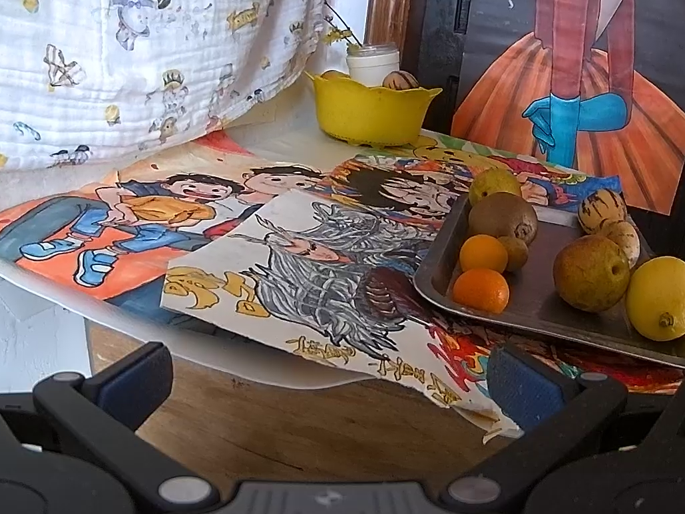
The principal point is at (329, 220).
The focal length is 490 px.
[request] Output the position of the girl poster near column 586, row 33 relative to the camera: x, y, z in cm, axes x forward, y left, z up.
[reply] (93.1, -57.2, 42.9)
[request] Report the vector from the camera to the white jar as three numbers in cm, with axes x forward, y left, z up.
[reply] (70.0, -6.2, 23.9)
[request] Give three numbers, x, y, z, in cm: the position of the lemon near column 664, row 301 relative to the camera, with axes x forward, y left, z up.
[reply] (24.7, -20.3, -4.6)
